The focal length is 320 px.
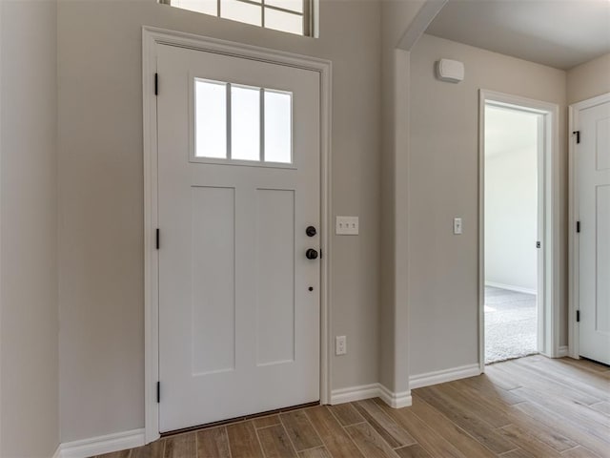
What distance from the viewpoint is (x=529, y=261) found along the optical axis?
534 centimetres

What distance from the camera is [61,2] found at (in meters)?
1.47

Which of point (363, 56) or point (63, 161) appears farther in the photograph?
point (363, 56)

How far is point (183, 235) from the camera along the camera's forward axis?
5.52 feet

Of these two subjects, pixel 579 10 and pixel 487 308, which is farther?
pixel 487 308

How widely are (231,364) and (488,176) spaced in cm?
621

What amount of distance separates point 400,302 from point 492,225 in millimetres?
5160

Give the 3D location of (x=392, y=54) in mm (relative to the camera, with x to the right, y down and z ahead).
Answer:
(541, -1079, 1964)

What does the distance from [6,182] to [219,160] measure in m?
0.89

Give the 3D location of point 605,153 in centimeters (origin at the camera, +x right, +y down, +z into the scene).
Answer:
(239, -60, 252)

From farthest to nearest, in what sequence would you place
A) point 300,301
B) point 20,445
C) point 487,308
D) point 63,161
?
point 487,308
point 300,301
point 63,161
point 20,445

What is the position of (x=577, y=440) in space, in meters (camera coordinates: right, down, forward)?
(1.40, 1.09, 1.63)

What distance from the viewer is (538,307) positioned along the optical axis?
2834 mm

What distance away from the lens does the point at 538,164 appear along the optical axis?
2.84m

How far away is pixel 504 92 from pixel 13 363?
131 inches

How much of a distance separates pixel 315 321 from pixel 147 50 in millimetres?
1738

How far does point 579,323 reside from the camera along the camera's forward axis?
8.88 ft

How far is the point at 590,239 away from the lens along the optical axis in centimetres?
263

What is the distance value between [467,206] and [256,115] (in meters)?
1.67

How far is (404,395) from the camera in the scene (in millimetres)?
1967

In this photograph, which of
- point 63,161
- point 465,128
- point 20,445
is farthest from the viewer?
point 465,128

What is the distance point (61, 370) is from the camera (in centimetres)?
149
